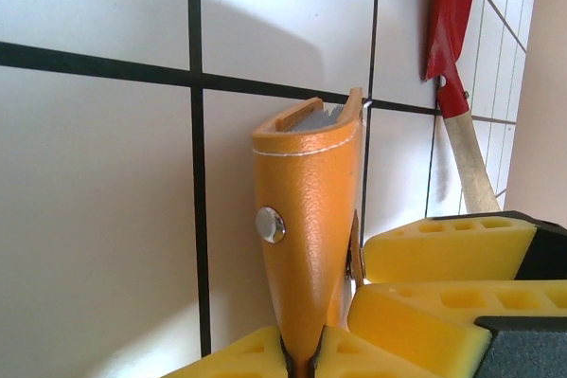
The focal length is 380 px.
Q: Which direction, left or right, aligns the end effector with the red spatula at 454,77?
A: Going by the photo, right.
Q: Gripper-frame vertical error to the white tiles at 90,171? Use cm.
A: The gripper's vertical error to the white tiles at 90,171, expressed in its own frame, is 4.5 cm up.
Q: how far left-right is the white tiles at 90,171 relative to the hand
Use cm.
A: 4.5 cm left to line up with the white tiles at 90,171.
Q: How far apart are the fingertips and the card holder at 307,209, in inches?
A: roughly 1.8 in
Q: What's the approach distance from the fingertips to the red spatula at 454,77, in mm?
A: Close to 181 mm.
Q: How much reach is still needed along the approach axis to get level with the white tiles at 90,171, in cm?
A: 0.5 cm.
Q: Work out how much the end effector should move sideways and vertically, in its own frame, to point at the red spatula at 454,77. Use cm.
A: To line the gripper up with the red spatula at 454,77 in its own frame, it should move 9.8 cm right and 4.4 cm up.
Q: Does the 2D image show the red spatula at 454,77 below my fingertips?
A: No.
